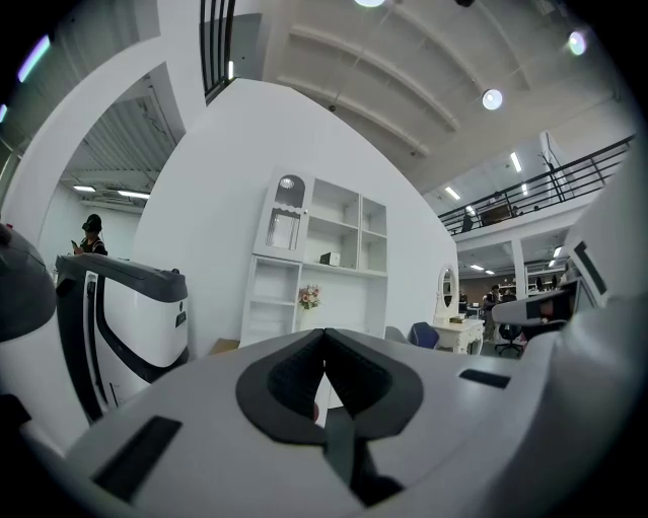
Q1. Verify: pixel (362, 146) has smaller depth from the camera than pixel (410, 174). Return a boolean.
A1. true

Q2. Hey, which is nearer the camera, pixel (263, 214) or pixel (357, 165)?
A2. Pixel (263, 214) is closest.

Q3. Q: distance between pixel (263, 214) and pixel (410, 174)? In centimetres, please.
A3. ~531 cm

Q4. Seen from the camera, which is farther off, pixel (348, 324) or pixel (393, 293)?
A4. Farther: pixel (393, 293)

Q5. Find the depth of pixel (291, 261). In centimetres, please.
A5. Close to 90 cm.

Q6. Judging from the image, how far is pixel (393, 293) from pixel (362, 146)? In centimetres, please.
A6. roughly 185 cm

